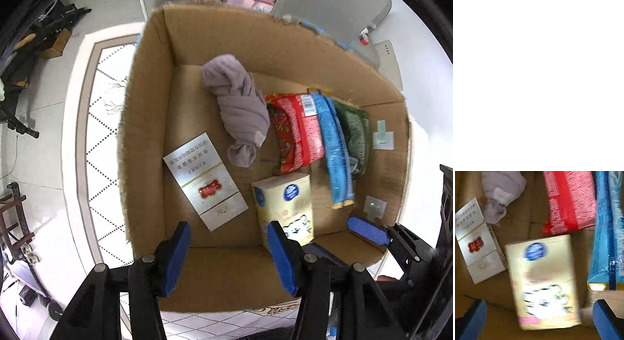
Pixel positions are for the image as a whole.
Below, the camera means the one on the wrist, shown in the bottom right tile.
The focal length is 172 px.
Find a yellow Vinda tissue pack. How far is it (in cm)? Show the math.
Pixel: (543, 281)
Edge pixels: (512, 288), (575, 280)
Size in pixels = √((575 − 512)² + (288 − 280)²) = 64 px
True size ≈ 6.0 cm
Depth = focal length × true size ÷ size in pixels = 172 × 6.0 ÷ 64 = 16.1 cm
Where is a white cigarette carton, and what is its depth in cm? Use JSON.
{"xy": [477, 240], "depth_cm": 20.3}
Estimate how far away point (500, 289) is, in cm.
21.7
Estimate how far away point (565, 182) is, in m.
0.15
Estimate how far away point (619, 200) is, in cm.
12.9
